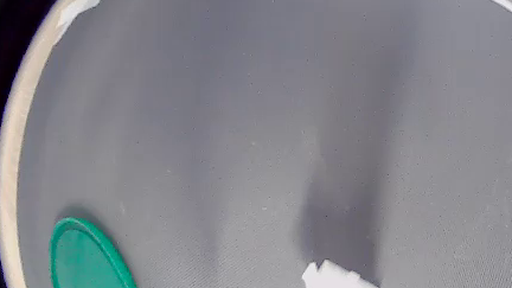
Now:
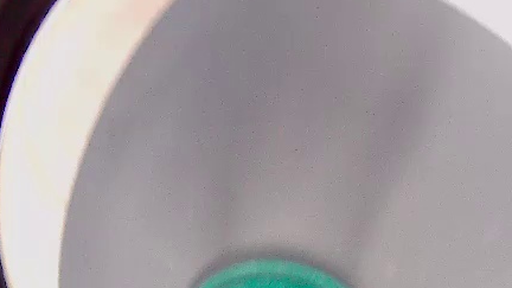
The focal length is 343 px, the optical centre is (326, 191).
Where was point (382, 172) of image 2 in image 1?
[110, 118]
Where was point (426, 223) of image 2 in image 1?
[142, 153]
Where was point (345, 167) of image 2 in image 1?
[91, 125]
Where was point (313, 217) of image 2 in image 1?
[79, 172]
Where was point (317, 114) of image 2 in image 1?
[81, 93]
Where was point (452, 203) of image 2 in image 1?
[165, 125]
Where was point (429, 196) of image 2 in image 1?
[143, 125]
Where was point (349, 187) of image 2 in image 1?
[93, 141]
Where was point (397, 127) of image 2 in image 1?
[122, 74]
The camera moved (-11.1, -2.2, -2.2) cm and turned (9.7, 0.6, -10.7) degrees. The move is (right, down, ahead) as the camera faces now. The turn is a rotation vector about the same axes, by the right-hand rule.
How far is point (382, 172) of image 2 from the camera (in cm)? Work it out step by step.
Same point in image 1: (110, 118)
Lens distortion: too large to triangulate
Estimated depth ≈ 13.4 cm
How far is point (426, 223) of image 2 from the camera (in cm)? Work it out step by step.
Same point in image 1: (142, 153)
Lens distortion: too large to triangulate
Estimated depth ≈ 13.3 cm
